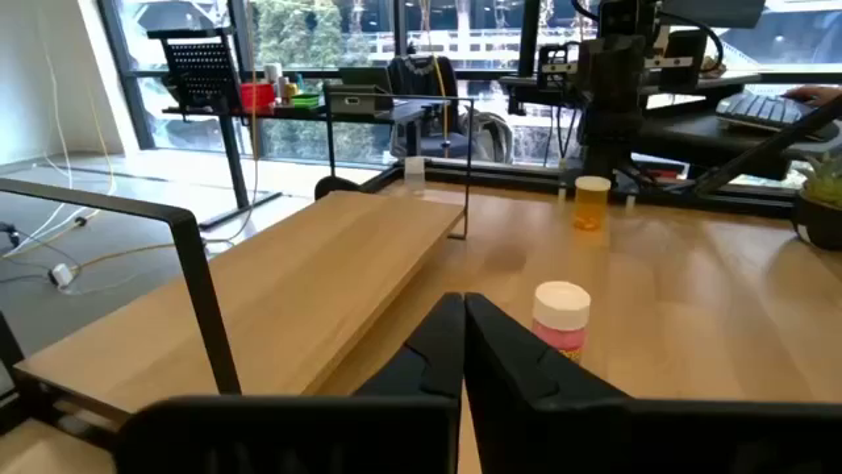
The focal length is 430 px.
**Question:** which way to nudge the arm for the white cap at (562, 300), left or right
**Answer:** right

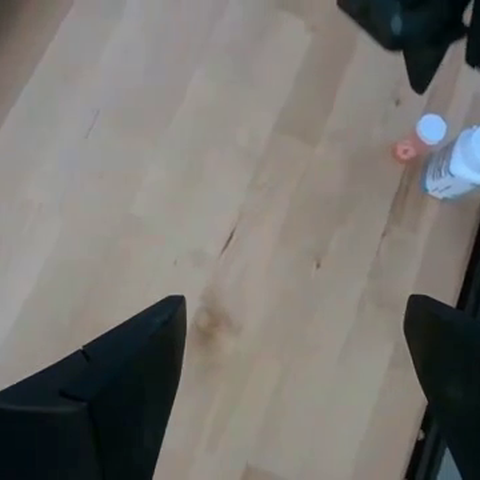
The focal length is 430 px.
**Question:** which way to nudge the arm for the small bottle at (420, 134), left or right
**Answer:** right

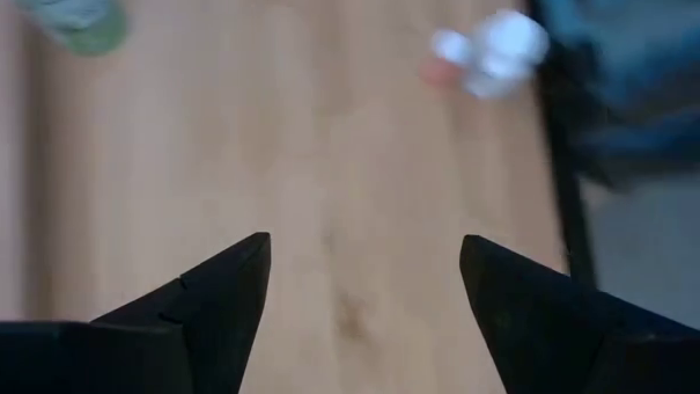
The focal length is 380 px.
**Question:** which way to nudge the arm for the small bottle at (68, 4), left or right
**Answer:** left

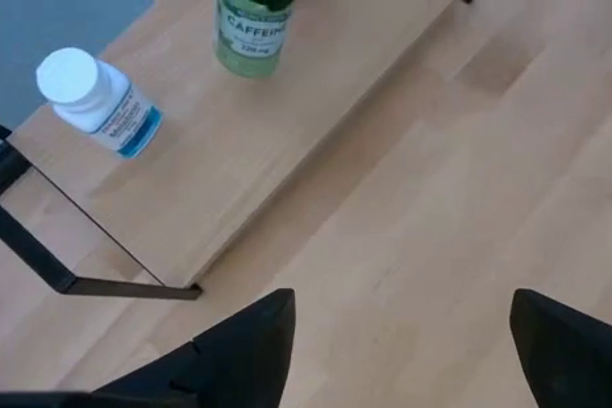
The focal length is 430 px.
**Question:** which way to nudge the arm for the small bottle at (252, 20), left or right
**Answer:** left

